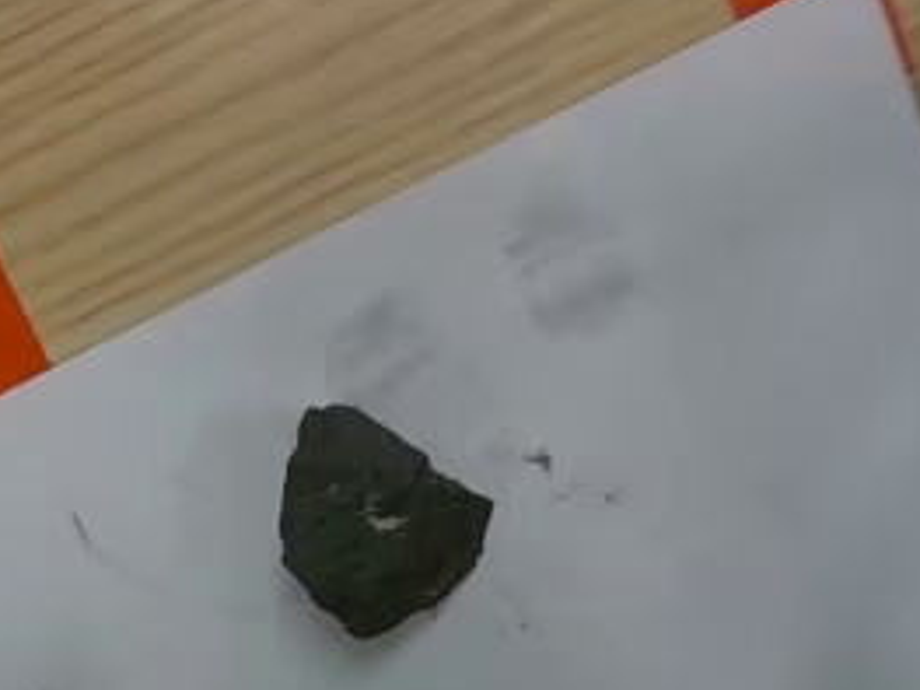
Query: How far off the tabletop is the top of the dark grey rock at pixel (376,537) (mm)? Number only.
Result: 18
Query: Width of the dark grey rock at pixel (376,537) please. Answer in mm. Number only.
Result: 26
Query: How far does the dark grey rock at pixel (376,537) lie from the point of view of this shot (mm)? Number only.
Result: 162
